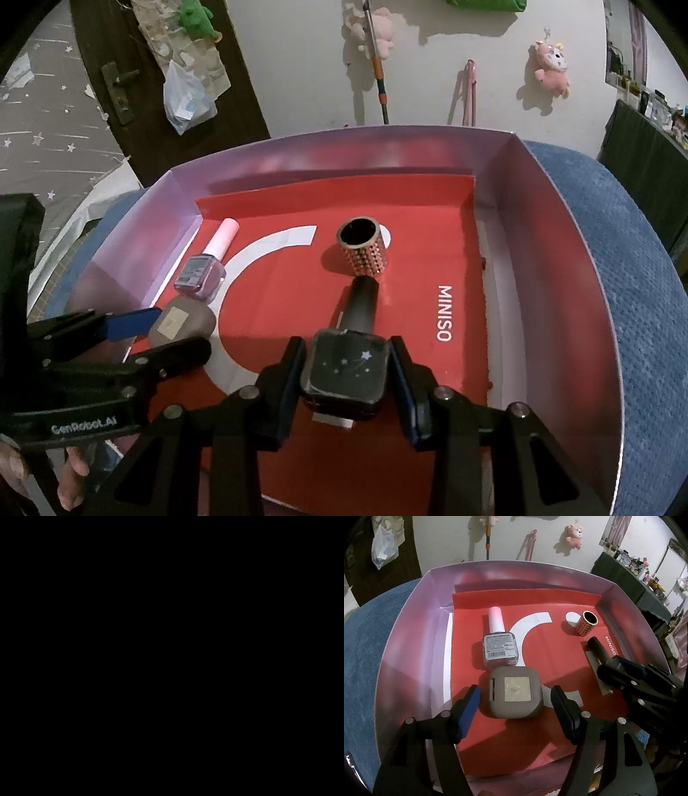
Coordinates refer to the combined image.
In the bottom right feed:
quick q: the red paper @ column 559, row 649 farther from cam than the brown case @ column 515, row 692? Answer yes or no.
Answer:
yes
quick q: point column 528, row 585 farther from cam than the big pink box @ column 408, row 645? Answer yes or no.
Answer:
yes
quick q: the nail polish bottle @ column 500, row 649 farther from cam than point column 584, row 712? Answer yes or no.
Answer:
yes
